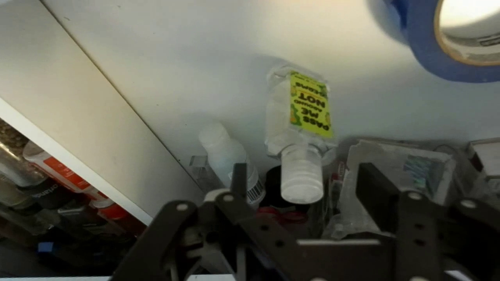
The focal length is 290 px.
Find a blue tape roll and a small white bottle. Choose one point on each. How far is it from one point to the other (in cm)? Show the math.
Blue tape roll: pixel (450, 66), depth ≈ 17.0 cm
Small white bottle: pixel (224, 149), depth ≈ 25.5 cm
Difference across the image ≈ 15.1 cm
Depth difference = 25.5 - 17.0 = 8.5 cm
Distance = sqrt(difference across the image^2 + depth difference^2) = sqrt(15.1^2 + 8.5^2) = 17.3 cm
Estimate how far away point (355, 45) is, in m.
0.19
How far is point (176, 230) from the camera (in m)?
0.10
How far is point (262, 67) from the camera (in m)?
0.21
